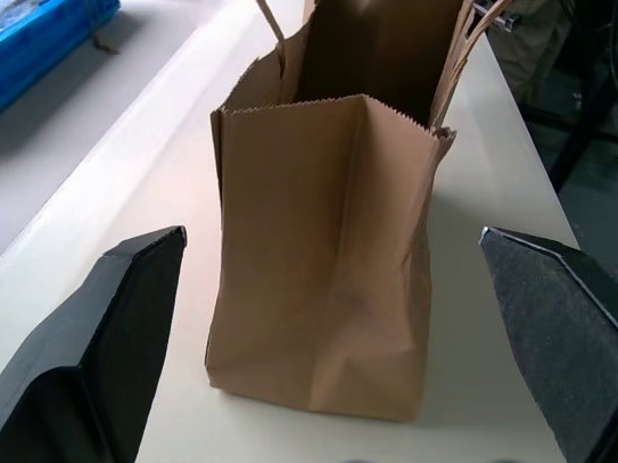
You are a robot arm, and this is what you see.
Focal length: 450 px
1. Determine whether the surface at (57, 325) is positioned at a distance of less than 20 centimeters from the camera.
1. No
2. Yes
2. Yes
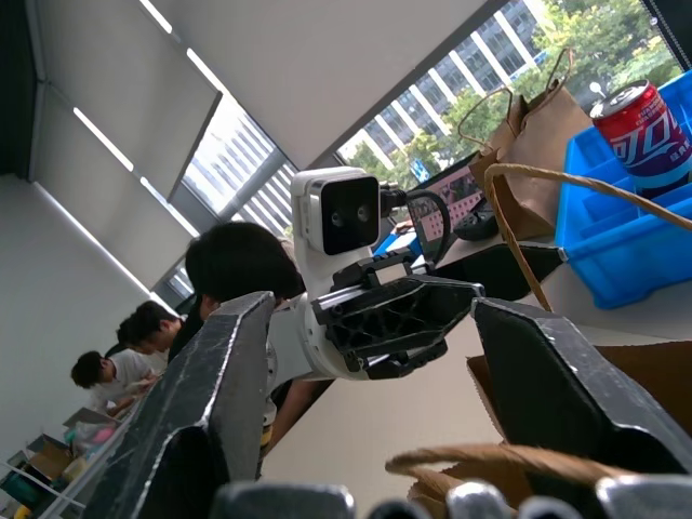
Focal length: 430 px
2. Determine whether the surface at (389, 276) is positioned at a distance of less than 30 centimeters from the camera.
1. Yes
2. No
1. Yes
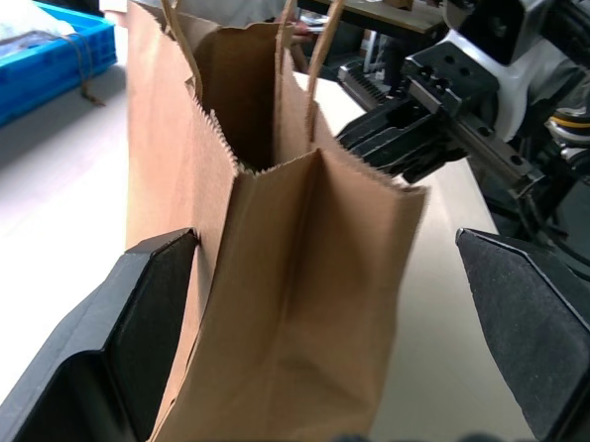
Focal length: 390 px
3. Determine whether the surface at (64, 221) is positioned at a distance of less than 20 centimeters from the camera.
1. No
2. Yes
1. No
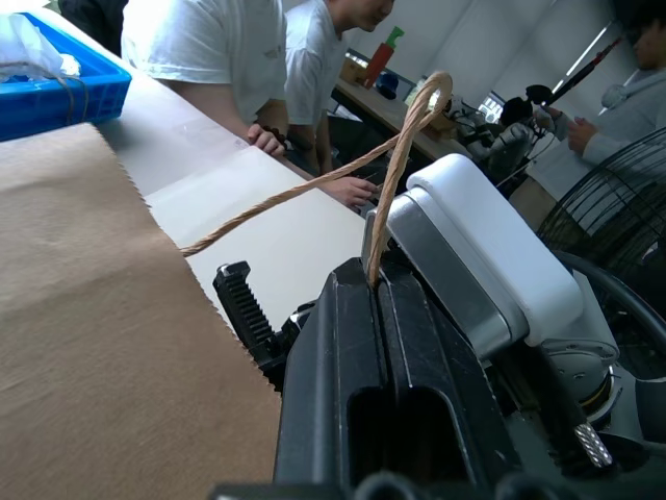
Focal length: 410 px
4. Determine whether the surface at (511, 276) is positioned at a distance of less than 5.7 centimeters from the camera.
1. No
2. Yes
1. No
